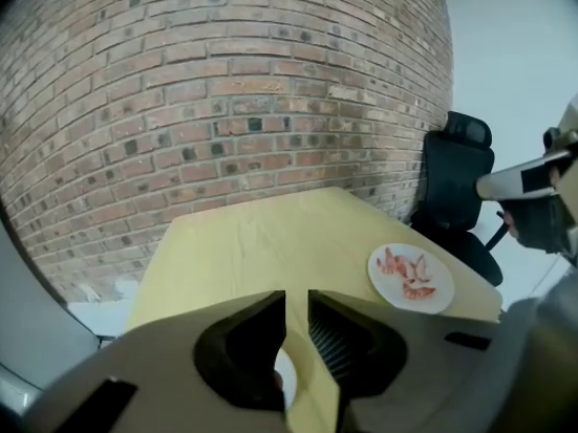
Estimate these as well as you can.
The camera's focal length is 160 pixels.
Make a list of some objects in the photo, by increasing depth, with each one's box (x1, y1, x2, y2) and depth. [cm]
1. pink shrimp: [403, 282, 436, 300], 19.6 cm
2. pink shrimp: [414, 254, 431, 283], 22.1 cm
3. pink shrimp: [394, 256, 415, 283], 24.2 cm
4. pink shrimp: [377, 247, 397, 275], 24.4 cm

